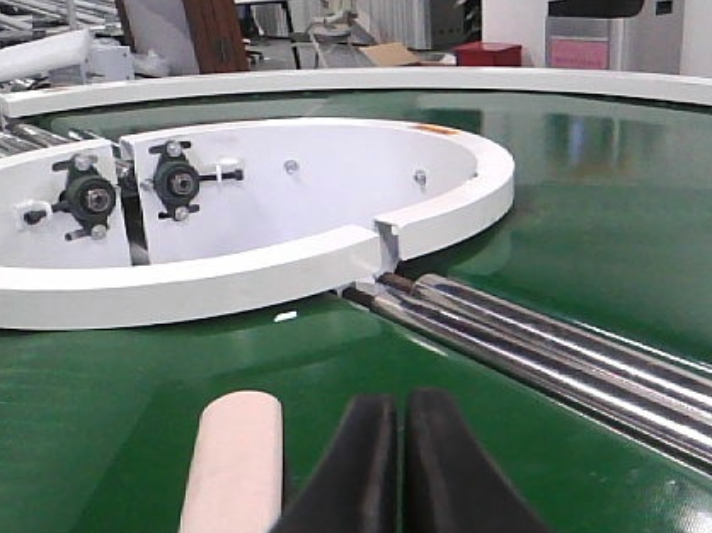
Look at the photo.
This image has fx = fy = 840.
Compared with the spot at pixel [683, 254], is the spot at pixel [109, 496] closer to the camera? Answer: yes
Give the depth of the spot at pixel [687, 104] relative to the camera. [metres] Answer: 1.339
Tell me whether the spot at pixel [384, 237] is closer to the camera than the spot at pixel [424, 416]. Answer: no
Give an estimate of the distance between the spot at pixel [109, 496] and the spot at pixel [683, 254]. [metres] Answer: 0.505
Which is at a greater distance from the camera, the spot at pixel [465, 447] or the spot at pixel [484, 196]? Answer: spot at pixel [484, 196]
